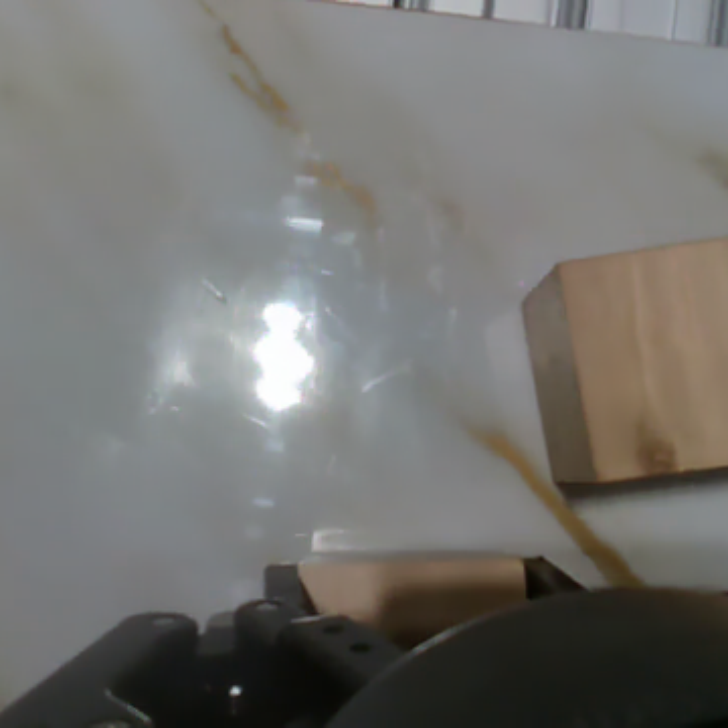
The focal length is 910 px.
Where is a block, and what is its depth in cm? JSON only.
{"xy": [660, 324], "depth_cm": 20.5}
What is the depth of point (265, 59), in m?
0.270
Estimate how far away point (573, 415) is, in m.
0.216
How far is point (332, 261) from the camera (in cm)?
26.2
